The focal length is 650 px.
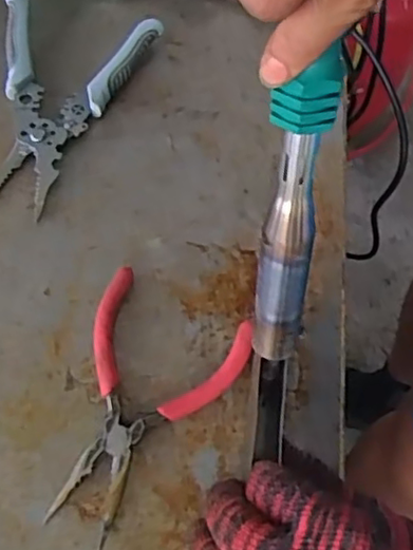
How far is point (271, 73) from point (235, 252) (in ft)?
0.679

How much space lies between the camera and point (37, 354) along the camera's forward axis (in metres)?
0.396

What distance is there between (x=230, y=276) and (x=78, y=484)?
15.8 cm

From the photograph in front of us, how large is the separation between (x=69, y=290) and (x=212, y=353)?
0.326 feet

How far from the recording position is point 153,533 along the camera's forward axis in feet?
1.174

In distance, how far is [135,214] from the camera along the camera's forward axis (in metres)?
0.446

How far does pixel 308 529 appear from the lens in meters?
0.307

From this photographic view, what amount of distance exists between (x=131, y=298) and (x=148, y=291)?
0.012 m

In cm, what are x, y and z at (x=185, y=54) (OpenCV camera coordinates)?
(-1.7, -18.0, 51.7)

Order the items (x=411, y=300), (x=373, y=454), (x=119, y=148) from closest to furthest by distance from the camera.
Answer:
(x=119, y=148) < (x=373, y=454) < (x=411, y=300)

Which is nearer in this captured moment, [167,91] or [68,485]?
[68,485]

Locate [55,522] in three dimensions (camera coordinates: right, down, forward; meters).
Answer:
(-0.081, 0.132, 0.355)

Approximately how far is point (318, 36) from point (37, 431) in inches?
10.58

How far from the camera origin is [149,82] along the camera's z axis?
1.622 ft

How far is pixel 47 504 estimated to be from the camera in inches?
14.09

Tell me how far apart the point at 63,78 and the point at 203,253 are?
0.190 metres

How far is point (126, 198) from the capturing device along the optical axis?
451 millimetres

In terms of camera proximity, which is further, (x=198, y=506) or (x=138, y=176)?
(x=138, y=176)

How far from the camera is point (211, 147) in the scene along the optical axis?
1.574 feet

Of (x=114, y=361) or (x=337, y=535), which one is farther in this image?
(x=114, y=361)

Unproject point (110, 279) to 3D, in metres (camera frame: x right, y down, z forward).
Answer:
(-0.062, 0.003, 0.420)

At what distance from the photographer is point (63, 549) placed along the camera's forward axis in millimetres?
351

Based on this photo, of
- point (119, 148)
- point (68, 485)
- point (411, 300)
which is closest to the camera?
point (68, 485)
